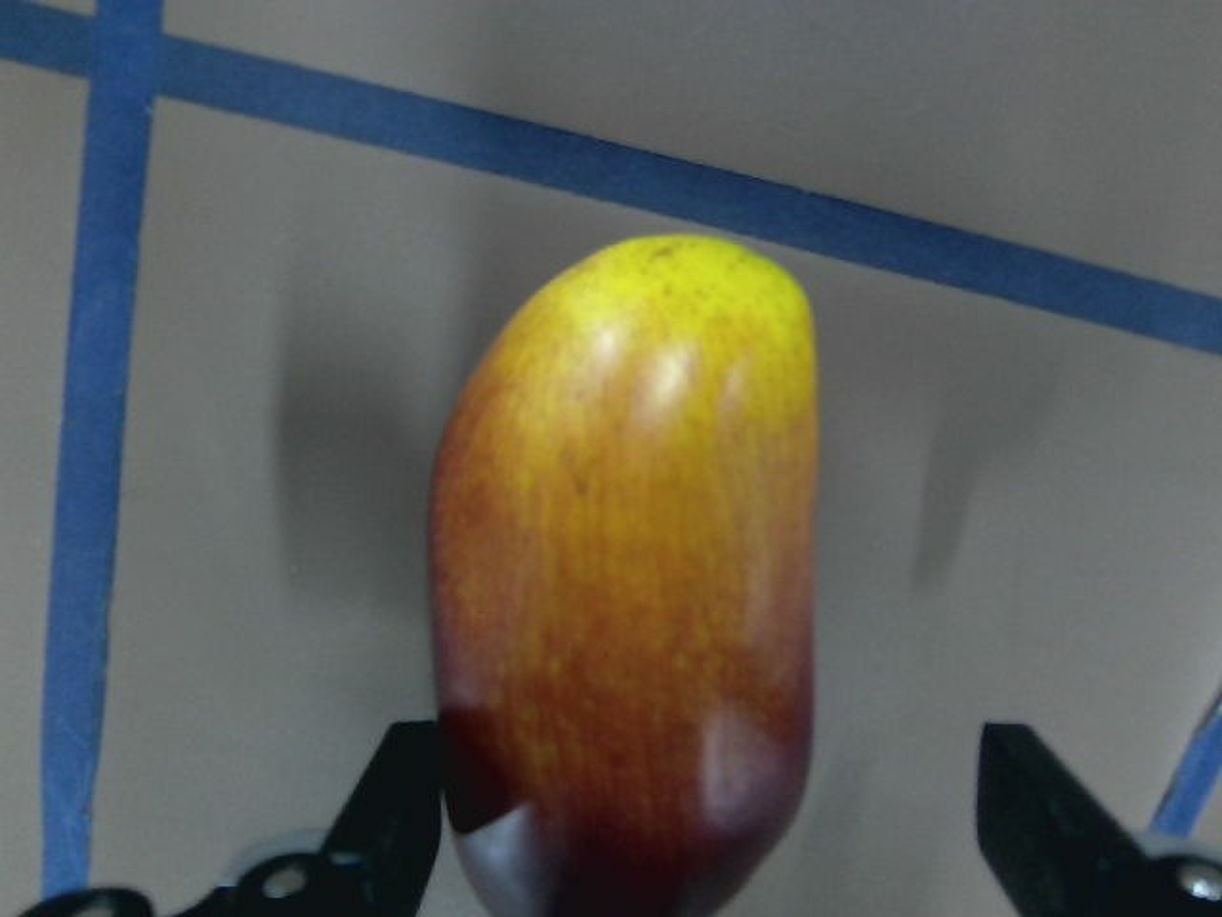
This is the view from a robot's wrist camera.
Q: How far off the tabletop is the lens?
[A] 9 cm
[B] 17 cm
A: B
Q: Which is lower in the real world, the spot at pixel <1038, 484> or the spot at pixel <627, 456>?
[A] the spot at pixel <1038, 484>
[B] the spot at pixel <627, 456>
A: A
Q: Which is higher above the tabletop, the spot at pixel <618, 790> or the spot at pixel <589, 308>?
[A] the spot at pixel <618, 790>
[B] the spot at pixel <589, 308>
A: A
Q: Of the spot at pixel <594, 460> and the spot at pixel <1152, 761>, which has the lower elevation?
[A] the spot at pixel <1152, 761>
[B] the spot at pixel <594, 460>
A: A
